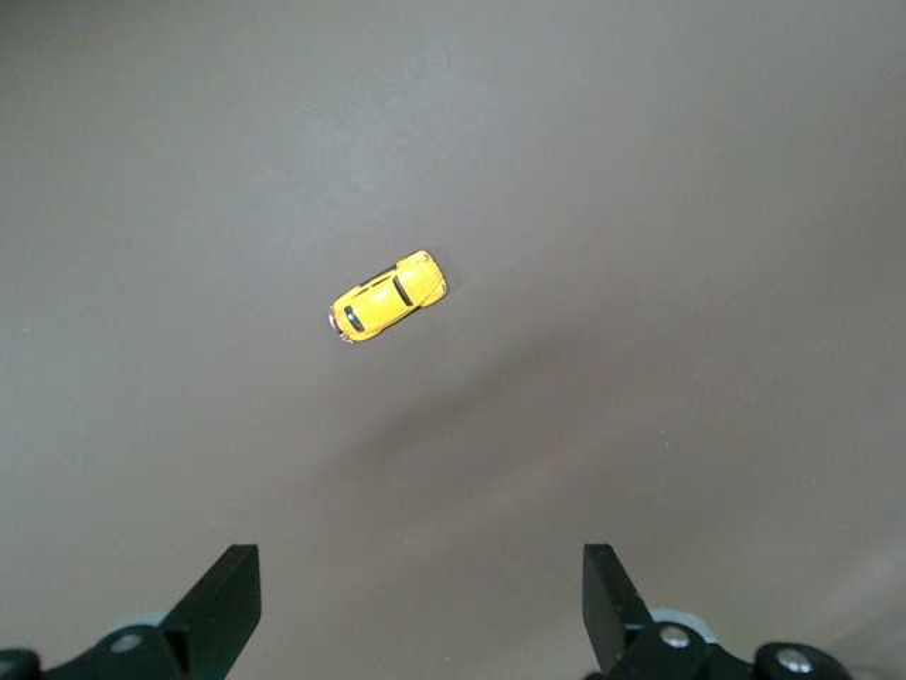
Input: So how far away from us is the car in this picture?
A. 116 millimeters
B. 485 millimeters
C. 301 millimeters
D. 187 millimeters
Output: B
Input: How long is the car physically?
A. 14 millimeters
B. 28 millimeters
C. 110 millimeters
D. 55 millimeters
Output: C
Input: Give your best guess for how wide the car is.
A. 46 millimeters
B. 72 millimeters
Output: A
